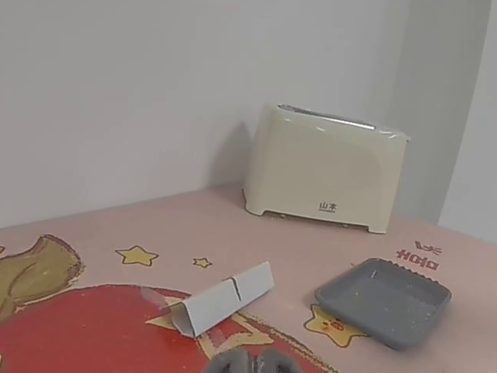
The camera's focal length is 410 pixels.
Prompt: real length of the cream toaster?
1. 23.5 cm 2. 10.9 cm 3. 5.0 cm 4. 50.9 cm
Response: 1. 23.5 cm

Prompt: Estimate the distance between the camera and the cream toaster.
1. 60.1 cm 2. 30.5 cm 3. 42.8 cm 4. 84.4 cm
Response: 1. 60.1 cm

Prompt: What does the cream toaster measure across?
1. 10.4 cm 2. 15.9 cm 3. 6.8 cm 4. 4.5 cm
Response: 2. 15.9 cm

